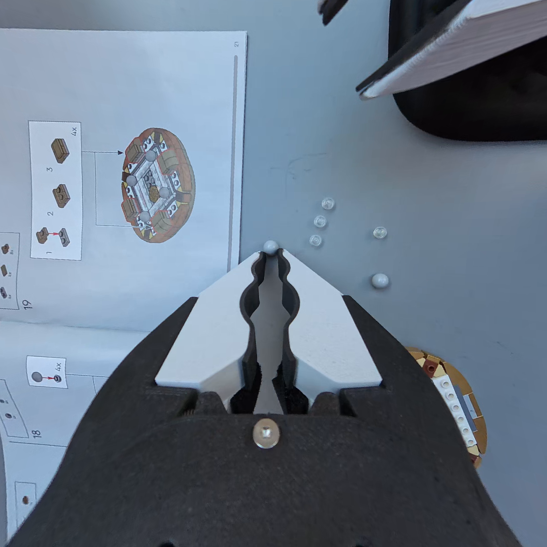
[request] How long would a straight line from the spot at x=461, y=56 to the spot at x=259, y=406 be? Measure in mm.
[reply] ~195 millimeters
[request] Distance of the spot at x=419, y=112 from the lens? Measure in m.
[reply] That's 0.136 meters.
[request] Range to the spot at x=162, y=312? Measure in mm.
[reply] 161 millimeters.
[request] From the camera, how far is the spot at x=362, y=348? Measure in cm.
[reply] Approximately 7.3 centimeters.
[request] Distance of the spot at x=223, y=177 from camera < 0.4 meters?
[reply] yes
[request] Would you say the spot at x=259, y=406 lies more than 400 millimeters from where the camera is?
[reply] no
